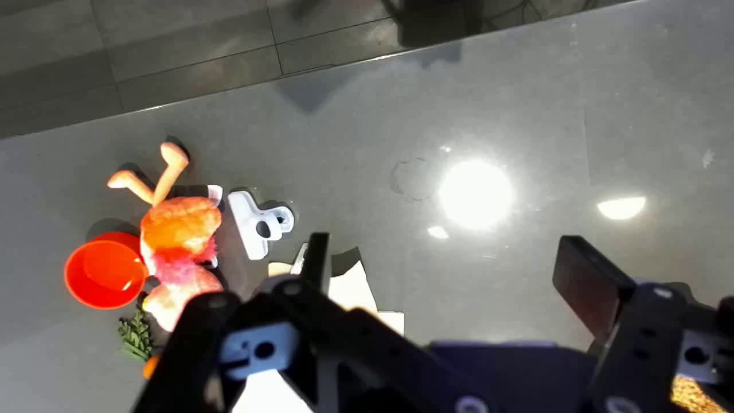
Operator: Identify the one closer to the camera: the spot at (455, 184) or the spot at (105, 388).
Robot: The spot at (455, 184).
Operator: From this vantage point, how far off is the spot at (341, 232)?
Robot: Approximately 51.9 cm.
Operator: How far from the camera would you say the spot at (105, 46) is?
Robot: Approximately 146.6 cm.
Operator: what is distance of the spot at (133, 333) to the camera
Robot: Approximately 57.8 cm.
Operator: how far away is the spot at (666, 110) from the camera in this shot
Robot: Approximately 43.8 cm.
